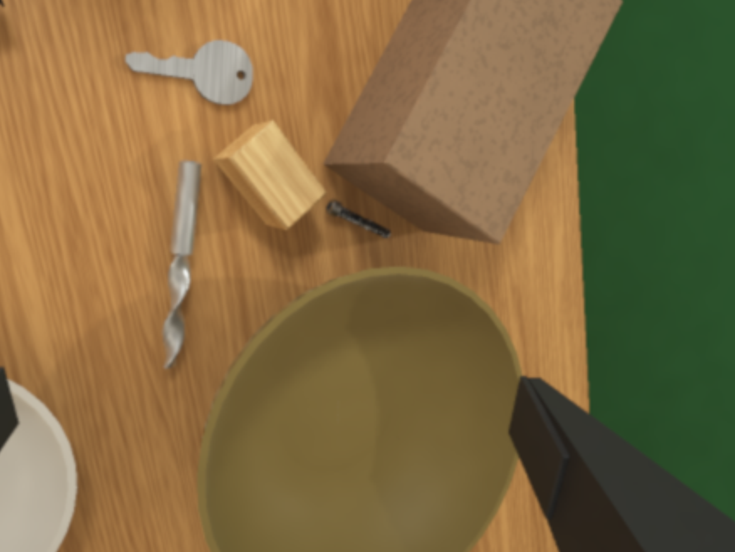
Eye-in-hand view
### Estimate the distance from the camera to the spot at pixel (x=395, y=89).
approx. 22.7 cm

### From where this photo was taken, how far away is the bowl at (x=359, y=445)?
approx. 28.3 cm

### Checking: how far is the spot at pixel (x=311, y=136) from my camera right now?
approx. 24.7 cm

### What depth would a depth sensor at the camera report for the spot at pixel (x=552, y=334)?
approx. 34.2 cm

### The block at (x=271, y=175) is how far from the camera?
approx. 21.3 cm

